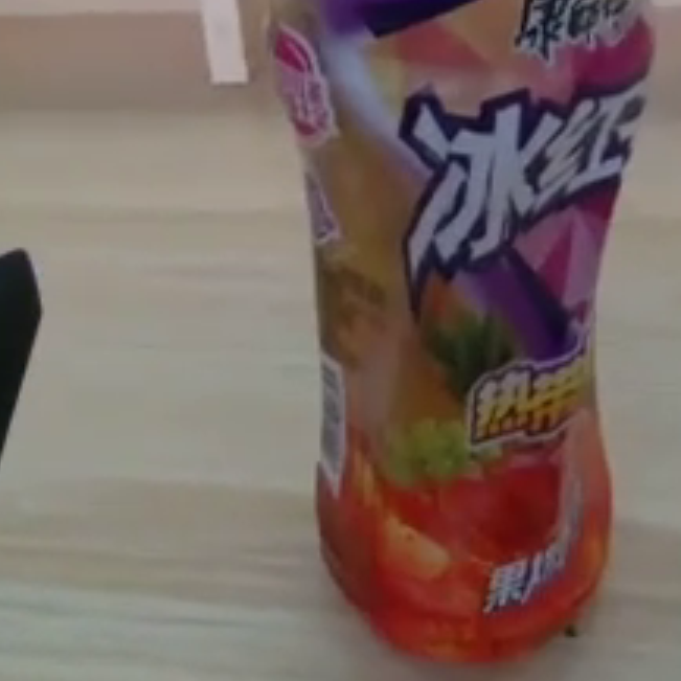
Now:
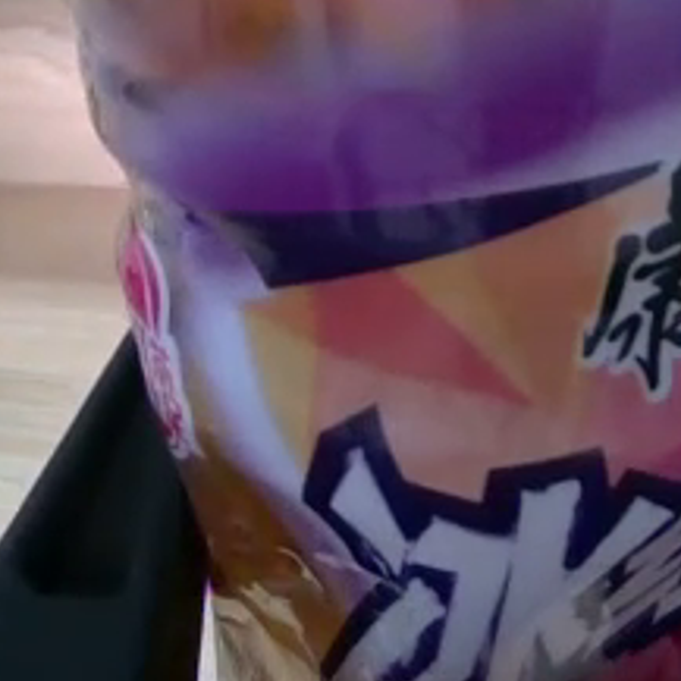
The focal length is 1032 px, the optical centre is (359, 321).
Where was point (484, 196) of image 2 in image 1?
moved
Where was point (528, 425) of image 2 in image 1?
moved
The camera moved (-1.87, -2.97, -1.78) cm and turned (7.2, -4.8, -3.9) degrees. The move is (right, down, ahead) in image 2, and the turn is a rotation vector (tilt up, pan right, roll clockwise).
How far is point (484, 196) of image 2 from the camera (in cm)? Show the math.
Same point in image 1: it moved, so can't triangulate
Depth by eye ~ 6.0 cm
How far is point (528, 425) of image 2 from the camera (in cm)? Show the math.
Same point in image 1: it moved, so can't triangulate
Depth by eye ~ 6.7 cm
